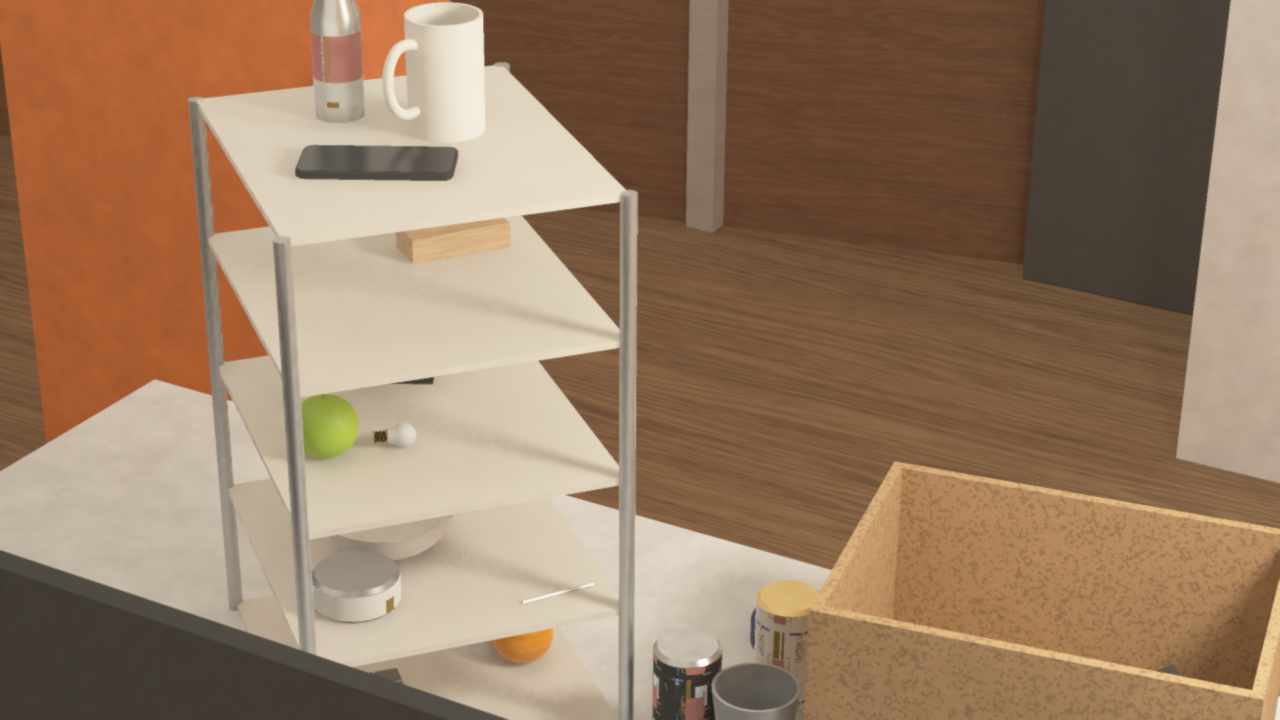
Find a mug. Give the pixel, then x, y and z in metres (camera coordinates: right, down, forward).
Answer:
(440,73), at (-0.181, -0.261, 2.156)

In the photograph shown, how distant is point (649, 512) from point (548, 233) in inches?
51.94

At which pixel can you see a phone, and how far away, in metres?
(377, 163), 2.114 metres

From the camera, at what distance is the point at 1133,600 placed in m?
2.34

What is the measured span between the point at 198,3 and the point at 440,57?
45.46 inches

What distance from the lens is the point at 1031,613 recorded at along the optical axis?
2.38 meters

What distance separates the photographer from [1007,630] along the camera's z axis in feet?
7.88

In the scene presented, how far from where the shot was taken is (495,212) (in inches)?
80.23

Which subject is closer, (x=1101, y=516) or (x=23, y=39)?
(x=1101, y=516)

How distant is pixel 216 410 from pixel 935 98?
10.087 ft

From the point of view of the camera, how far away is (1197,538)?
2.29 m

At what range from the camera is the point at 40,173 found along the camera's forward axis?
348.1 centimetres

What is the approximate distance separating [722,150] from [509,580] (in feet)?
10.54

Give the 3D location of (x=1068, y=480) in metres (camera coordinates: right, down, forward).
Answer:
(0.800, 0.225, 4.426)

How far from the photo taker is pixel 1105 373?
4835mm

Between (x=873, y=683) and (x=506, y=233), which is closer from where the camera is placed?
(x=873, y=683)

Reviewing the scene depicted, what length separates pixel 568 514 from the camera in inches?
107.18

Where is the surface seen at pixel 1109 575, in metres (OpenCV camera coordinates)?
(0.462, 0.212, 2.335)
